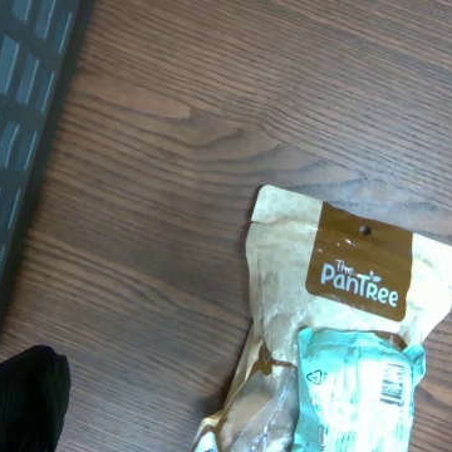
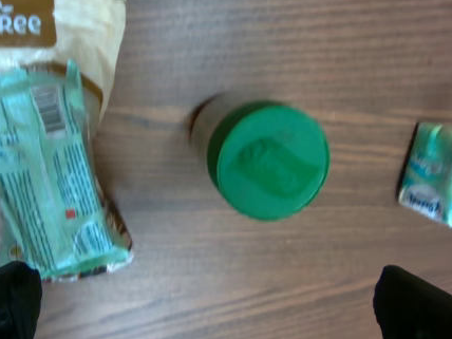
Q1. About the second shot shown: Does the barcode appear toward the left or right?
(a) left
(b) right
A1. a

